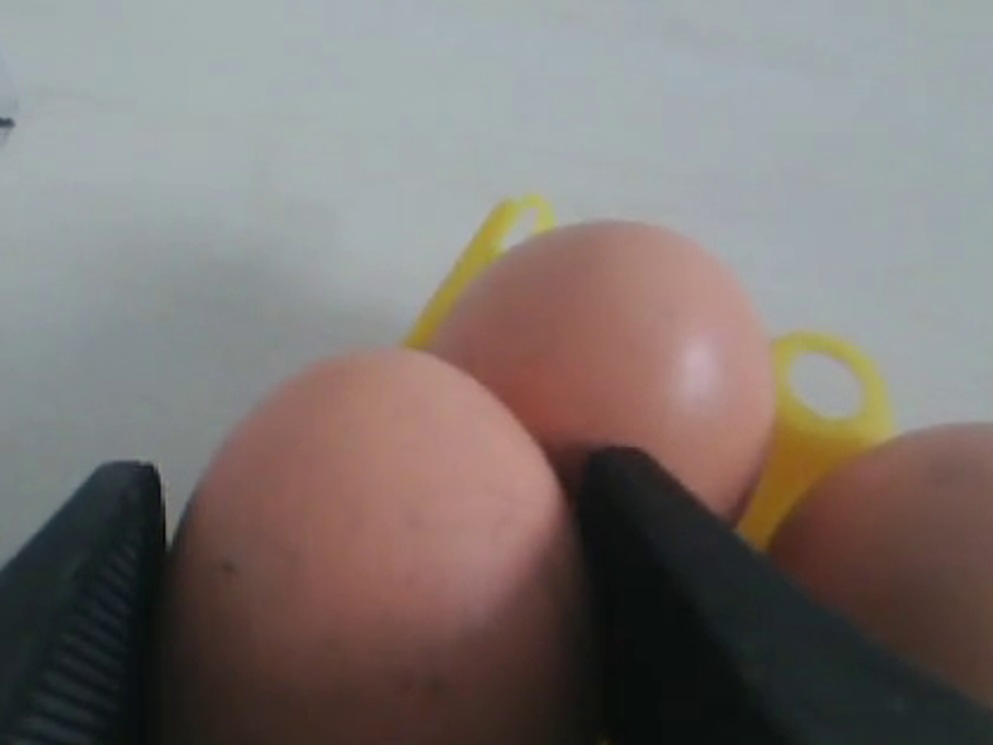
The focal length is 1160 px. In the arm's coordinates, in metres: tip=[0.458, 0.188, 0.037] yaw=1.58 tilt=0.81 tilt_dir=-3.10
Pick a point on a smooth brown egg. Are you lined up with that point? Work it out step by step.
Smooth brown egg: at (372, 526)
Spot straight below the gripper: (369, 544)
Offset right in the image ≈ 0.000 m
Offset up in the image ≈ -0.003 m
Image right, in the arm's axes = (cos(yaw), sin(yaw)) = (cos(1.58), sin(1.58)) = (-0.009, 1.000)
Image up, in the arm's axes = (-sin(yaw), cos(yaw)) = (-1.000, -0.009)
Move = offset right × image right + offset up × image up = 0.000 × (-0.009, 1.000) + (-0.003) × (-1.000, -0.009) = (0.003, 0.000) m
New position = tip + move = (0.458, 0.188) + (0.003, 0.000) = (0.461, 0.188) m
Distance to move = √(0.003² + 0.000²) = 0.003 m
Lined up (within 0.02 m)? 0.003 < 0.02, so yes
